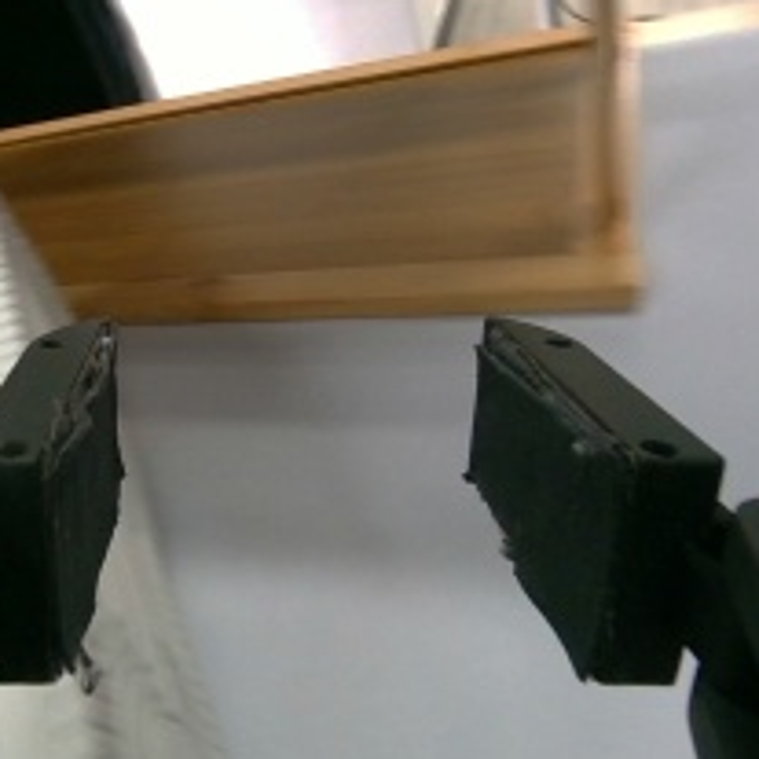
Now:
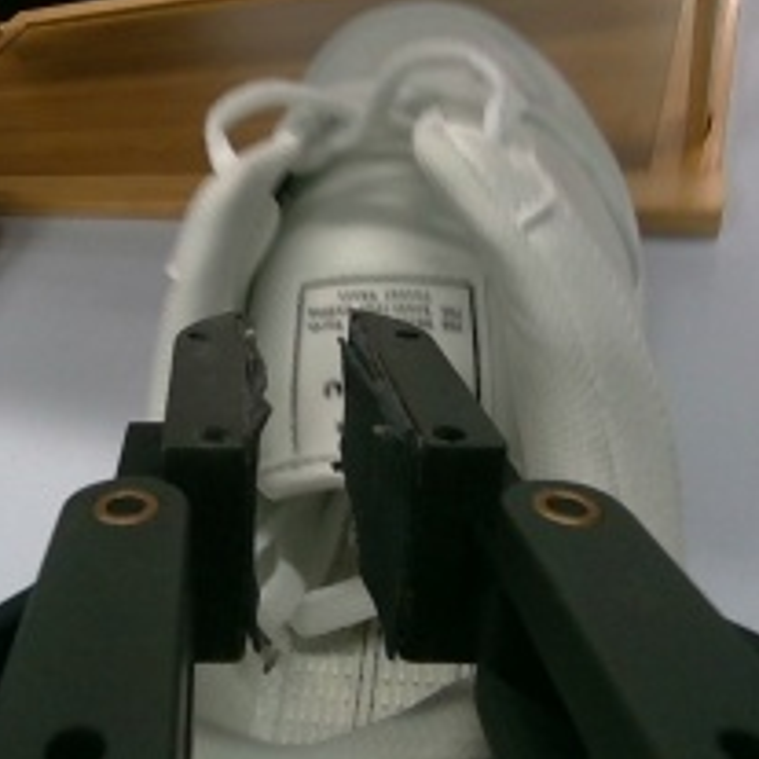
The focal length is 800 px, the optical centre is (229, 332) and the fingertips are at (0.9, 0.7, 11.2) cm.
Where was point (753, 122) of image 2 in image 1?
[661, 204]
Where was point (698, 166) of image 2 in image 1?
[611, 246]
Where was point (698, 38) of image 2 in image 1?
[599, 136]
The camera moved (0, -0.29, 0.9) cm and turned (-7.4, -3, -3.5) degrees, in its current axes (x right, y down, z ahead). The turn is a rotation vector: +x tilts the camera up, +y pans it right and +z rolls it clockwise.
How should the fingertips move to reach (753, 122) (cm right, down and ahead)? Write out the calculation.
Same point in image 1: (661, 204)
Lens distortion: small, but the shift is too small to rely on once the turn is undone
Estimated depth ≈ 27.2 cm
Right of the camera ≈ 18.0 cm
Down from the camera ≈ -7.2 cm
From the fingertips = (right, down, depth) − fingertips = (18.0, -7.2, 27.2) − (0.9, 0.7, 11.2) = (17.1, -7.9, 16.0) cm
Between the fingers? no
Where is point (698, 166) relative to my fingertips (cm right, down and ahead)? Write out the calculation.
Same point in image 1: (611, 246)
Lens distortion: small, but the shift is too small to rely on once the turn is undone
Estimated depth ≈ 25.3 cm
Right of the camera ≈ 15.0 cm
Down from the camera ≈ -5.3 cm
From the fingertips = (right, down, depth) − fingertips = (15.0, -5.3, 25.3) − (0.9, 0.7, 11.2) = (14.1, -6.0, 14.1) cm
Between the fingers? no
